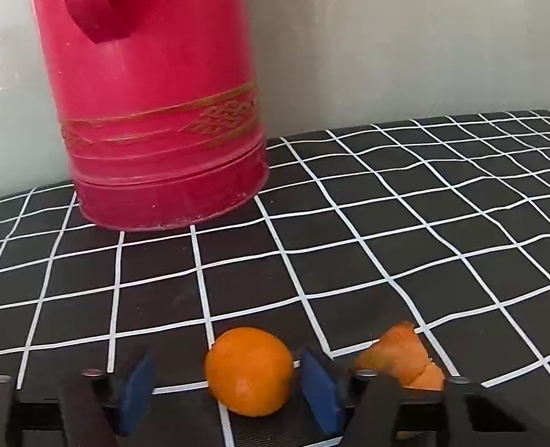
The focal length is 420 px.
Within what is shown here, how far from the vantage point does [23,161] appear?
342 mm

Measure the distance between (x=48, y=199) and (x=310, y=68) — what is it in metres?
0.261

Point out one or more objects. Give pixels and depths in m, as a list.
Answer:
- tall red thermos (148, 49): 0.208 m
- black checked tablecloth (454, 224): 0.243 m
- torn fruit (400, 357): 0.116 m
- small orange mandarin (249, 370): 0.131 m

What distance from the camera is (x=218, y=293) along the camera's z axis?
20.3 cm

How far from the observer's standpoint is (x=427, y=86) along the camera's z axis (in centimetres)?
41.5

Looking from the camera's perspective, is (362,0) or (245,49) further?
(362,0)

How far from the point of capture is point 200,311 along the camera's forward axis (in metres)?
0.192

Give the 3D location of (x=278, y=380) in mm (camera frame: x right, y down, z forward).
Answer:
(2, 51, 132)

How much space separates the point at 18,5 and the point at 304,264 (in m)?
0.321

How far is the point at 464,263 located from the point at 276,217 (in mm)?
116

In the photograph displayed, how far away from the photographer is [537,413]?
5.05 inches

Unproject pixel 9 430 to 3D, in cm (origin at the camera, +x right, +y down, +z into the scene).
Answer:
(-5.2, 4.1, 6.4)

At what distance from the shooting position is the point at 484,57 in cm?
41.5

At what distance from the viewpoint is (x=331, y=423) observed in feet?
0.325

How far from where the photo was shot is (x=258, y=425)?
13.8 cm

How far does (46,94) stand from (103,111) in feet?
0.498

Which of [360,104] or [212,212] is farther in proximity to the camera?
[360,104]

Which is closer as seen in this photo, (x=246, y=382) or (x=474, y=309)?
(x=246, y=382)
